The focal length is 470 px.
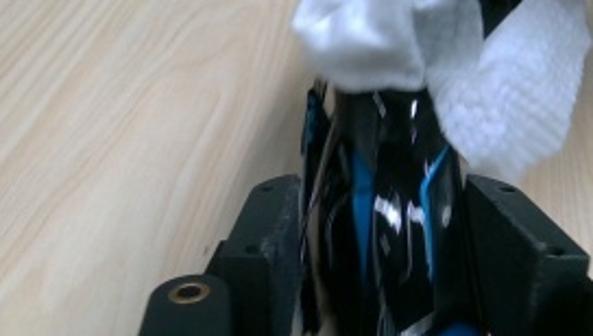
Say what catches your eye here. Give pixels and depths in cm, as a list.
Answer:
- glossy black packet (391, 247): 7.6 cm
- white wipe (445, 51): 9.0 cm

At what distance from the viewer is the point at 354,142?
0.08 meters

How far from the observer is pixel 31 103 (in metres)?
0.19

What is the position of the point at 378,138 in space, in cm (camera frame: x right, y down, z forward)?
(1.4, -0.5, 8.2)

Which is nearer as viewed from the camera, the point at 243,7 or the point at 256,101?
the point at 256,101

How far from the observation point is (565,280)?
66 millimetres

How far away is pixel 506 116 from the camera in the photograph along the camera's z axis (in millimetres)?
107

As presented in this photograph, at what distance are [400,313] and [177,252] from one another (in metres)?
0.10

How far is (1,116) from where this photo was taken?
18.6 centimetres

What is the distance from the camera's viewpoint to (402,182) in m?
0.08

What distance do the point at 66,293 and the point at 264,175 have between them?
7.4 cm

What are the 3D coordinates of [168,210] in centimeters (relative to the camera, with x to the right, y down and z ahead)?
(-4.4, 1.5, 16.7)

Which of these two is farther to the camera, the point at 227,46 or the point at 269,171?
the point at 227,46

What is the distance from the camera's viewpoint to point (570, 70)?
0.396ft

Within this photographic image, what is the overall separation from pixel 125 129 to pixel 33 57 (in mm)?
55

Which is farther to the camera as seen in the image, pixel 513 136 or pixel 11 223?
pixel 11 223

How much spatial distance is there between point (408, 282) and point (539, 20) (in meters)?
0.08

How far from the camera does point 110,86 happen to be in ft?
0.64
